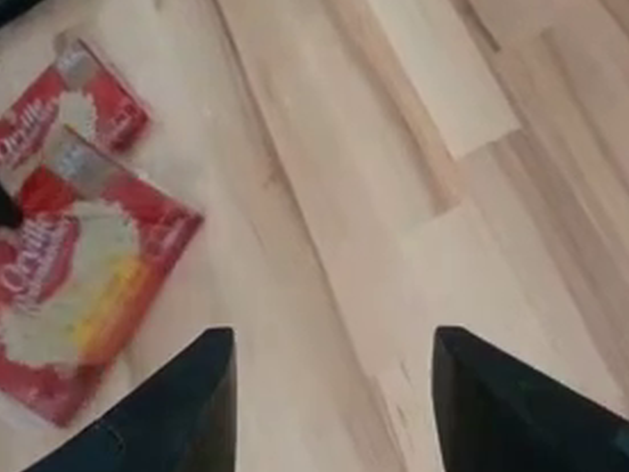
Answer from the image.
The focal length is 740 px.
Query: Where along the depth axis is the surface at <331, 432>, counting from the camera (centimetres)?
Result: About 40.0 cm from the camera.
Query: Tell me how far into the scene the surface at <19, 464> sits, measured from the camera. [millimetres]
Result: Looks like 459 mm.
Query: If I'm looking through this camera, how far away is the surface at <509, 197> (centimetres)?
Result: Approximately 41.1 cm.
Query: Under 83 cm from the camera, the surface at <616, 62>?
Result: yes
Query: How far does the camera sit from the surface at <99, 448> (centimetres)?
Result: 6.7 cm.
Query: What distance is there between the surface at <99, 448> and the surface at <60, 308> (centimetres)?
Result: Around 41.8 cm, point to point.
